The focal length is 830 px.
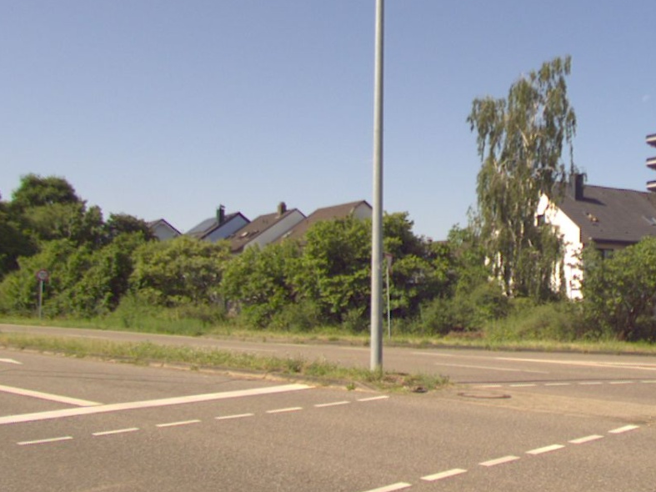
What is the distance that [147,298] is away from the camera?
1849 inches

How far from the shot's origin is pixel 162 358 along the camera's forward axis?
53.7 ft

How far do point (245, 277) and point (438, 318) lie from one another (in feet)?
33.7

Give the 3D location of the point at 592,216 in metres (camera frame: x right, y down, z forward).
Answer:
(20.08, -2.20, 61.03)

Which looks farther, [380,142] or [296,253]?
[296,253]

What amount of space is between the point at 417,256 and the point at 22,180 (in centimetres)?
5757

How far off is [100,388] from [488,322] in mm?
21706

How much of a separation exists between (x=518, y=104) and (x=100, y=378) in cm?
2855

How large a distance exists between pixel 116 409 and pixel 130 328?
87.9 feet

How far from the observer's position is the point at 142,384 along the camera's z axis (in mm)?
12961

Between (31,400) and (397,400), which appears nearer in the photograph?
(397,400)

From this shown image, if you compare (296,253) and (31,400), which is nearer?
(31,400)

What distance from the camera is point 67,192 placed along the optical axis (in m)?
83.8

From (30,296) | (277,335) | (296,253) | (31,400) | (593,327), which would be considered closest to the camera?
(31,400)

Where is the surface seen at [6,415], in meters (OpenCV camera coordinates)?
(-3.64, 1.90, 10.08)

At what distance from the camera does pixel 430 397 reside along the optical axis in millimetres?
10780

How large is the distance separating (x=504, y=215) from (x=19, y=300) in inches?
1228

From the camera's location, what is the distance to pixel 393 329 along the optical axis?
3273 cm

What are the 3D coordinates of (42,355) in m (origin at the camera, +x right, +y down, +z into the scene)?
(-6.08, 2.33, 18.93)

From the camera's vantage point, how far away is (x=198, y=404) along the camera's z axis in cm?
1059

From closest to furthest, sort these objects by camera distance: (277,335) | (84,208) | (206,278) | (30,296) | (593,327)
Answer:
(593,327) → (277,335) → (206,278) → (30,296) → (84,208)

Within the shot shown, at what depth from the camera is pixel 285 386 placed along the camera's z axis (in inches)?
486

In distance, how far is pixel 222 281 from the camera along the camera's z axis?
4590cm
